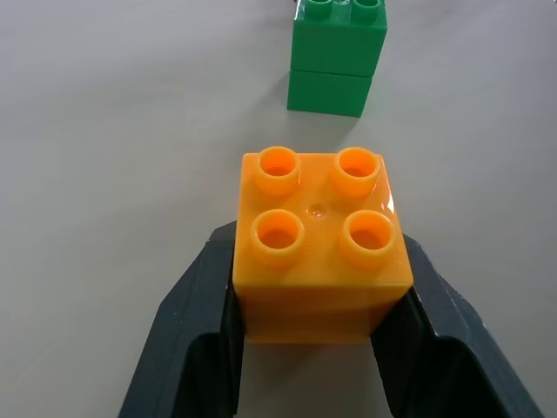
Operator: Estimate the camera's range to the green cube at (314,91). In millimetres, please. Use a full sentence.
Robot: Along the camera's viewing axis, the green cube at (314,91) is 130 mm out.
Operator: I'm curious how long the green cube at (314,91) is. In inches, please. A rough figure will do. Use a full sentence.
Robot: The real-world length of the green cube at (314,91) comes to approximately 1 in.
